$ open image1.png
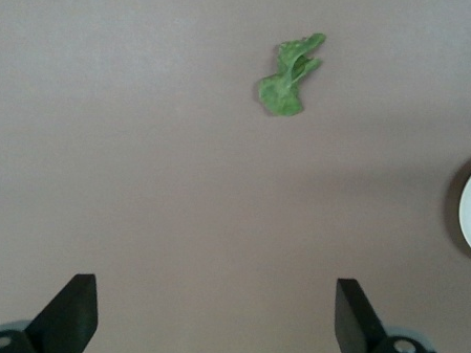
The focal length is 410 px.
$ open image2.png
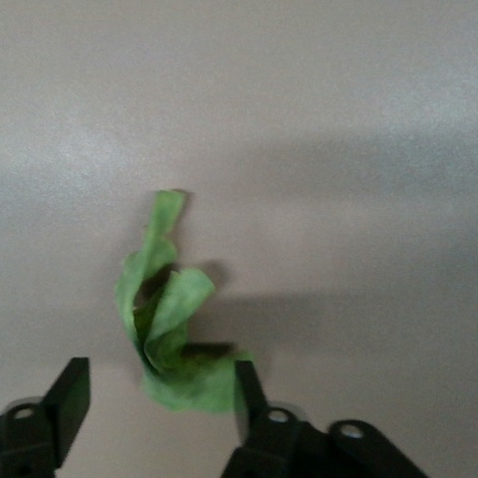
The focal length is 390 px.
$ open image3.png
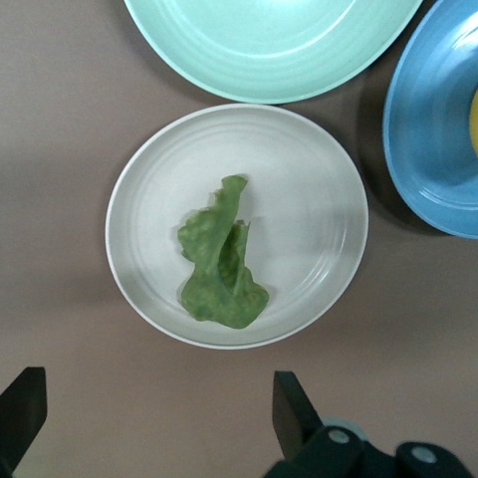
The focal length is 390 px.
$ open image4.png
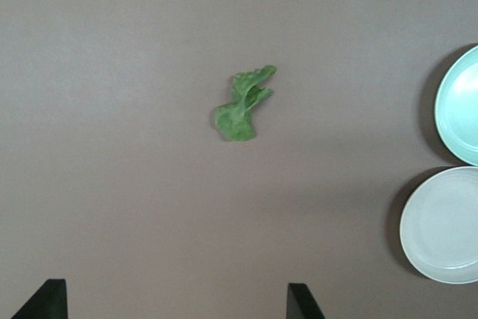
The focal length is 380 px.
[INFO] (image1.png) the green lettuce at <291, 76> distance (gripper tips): 17.2 inches
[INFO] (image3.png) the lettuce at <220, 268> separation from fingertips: 5.5 inches
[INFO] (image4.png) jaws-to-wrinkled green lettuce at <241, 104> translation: right: 2.8 inches / up: 4.3 inches / forward: 16.4 inches
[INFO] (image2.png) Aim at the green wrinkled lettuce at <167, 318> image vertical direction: up
